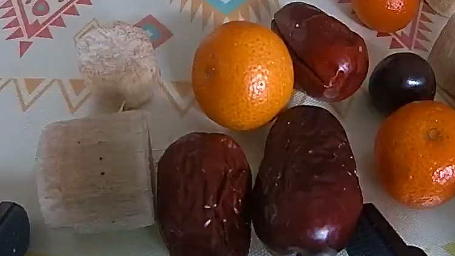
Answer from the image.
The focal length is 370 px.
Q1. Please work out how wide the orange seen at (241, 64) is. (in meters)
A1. I'd put it at 0.032 m.

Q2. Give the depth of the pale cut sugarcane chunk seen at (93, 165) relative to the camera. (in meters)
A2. About 0.092 m.

